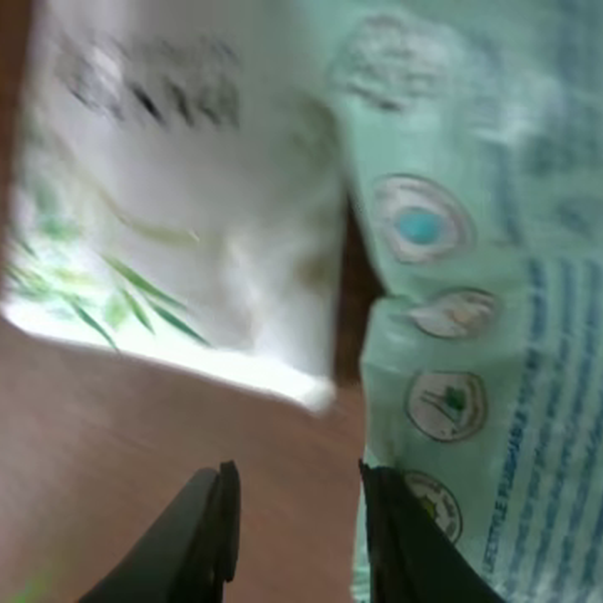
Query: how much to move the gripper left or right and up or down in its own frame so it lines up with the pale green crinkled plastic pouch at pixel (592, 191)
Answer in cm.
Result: 4.8 cm to the right, then 5.1 cm up.
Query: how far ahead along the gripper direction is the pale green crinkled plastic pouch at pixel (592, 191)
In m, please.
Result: About 0.014 m.
